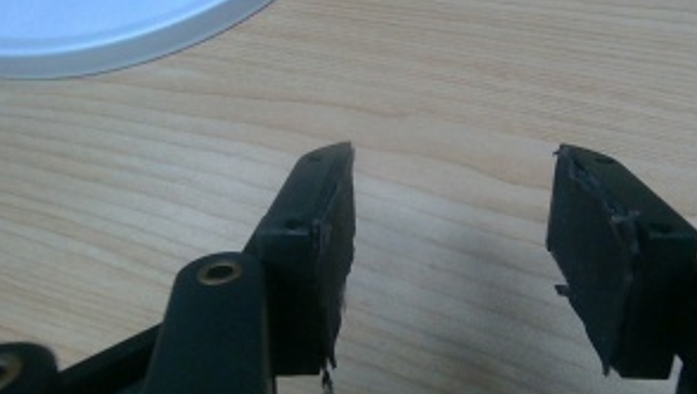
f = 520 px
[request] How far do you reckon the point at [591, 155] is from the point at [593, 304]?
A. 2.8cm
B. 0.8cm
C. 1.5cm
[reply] A
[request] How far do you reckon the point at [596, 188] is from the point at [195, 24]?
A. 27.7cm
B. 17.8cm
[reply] B
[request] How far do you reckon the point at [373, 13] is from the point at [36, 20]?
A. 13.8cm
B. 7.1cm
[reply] A
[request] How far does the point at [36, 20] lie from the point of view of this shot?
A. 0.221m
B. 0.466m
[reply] A
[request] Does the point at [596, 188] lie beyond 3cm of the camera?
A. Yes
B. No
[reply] A
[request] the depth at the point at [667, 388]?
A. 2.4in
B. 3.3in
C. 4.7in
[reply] C
